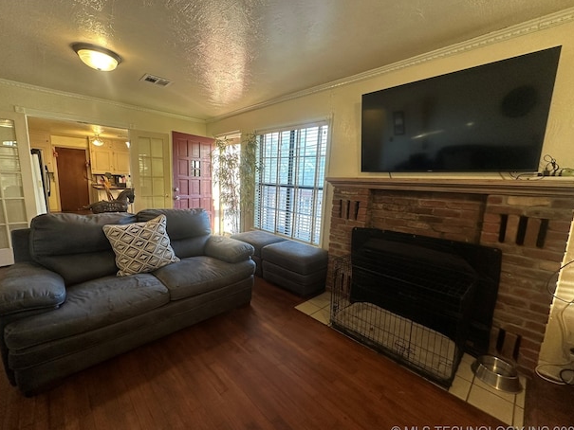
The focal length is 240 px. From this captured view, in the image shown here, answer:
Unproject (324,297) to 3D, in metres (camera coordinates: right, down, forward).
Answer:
(0.42, 0.95, 2.71)

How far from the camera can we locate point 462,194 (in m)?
1.97

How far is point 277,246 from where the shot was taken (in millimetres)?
2977

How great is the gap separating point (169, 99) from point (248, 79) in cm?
161

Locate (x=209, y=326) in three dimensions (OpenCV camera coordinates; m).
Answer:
(-0.70, 0.99, 2.08)

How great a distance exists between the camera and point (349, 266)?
2627 mm

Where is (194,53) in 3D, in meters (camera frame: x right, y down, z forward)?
(-0.86, -1.49, 2.19)

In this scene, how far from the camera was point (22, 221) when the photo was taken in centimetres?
325

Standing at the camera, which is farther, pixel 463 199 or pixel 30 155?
pixel 30 155

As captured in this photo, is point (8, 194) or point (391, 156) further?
point (8, 194)

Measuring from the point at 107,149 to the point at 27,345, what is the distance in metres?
7.66

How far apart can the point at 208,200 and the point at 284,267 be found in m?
2.79

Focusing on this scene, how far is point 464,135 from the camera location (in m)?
1.85

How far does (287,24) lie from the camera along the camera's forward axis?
1.74 m

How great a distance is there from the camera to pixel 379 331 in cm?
209

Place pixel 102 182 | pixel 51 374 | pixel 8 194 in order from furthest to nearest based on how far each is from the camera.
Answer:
1. pixel 102 182
2. pixel 8 194
3. pixel 51 374

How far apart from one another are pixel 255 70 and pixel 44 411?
3075 mm

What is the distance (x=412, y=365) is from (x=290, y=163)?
2683 mm

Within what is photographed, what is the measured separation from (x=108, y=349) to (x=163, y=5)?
2339 mm

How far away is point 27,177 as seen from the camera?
3179mm

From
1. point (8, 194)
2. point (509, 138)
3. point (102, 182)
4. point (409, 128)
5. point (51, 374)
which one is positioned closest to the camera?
point (51, 374)

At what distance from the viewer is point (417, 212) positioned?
2199 millimetres

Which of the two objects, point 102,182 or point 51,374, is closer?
point 51,374
